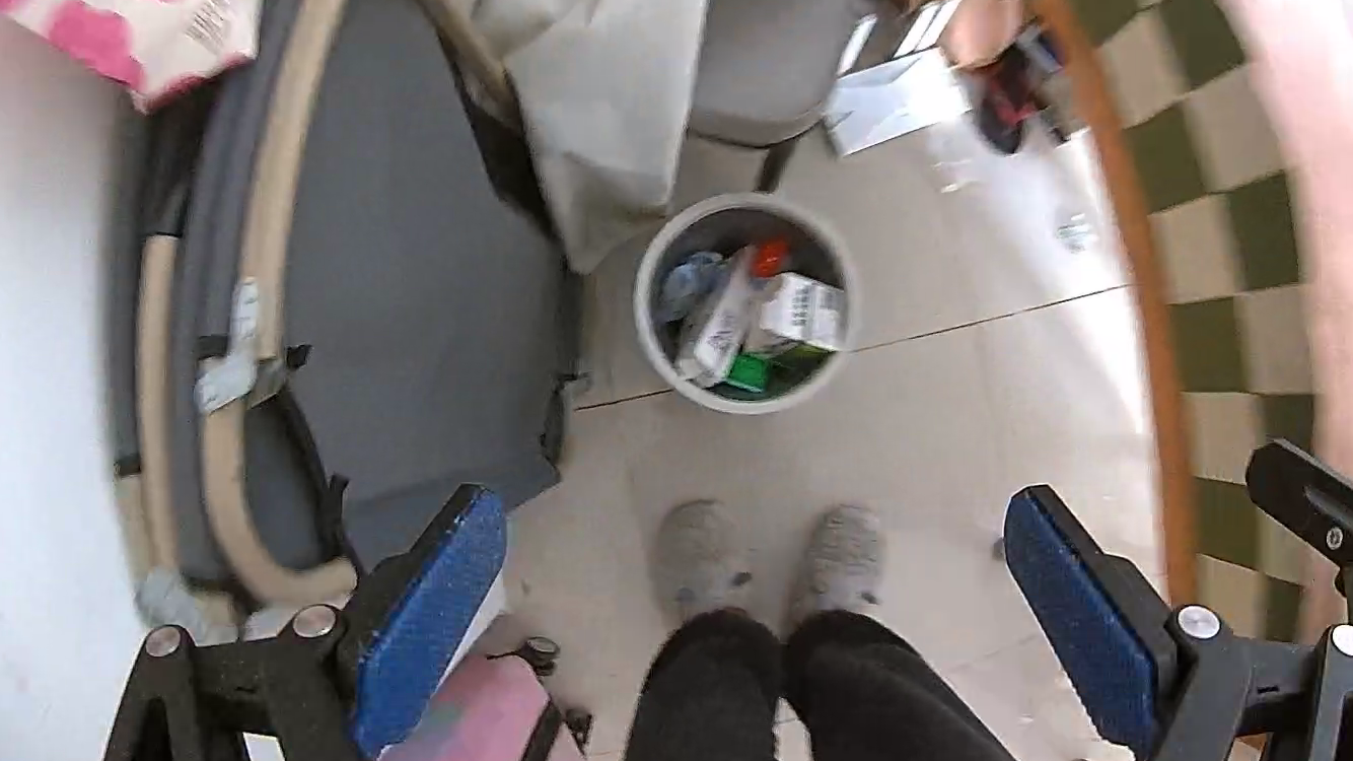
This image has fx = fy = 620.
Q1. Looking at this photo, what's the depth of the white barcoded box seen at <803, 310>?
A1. 684 mm

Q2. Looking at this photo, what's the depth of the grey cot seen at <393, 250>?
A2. 359 mm

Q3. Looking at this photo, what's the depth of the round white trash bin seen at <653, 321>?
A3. 697 mm

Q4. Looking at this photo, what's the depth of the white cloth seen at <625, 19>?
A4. 439 mm

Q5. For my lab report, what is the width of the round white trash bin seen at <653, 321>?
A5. 247 mm

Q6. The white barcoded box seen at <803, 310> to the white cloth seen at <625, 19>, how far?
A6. 368 mm

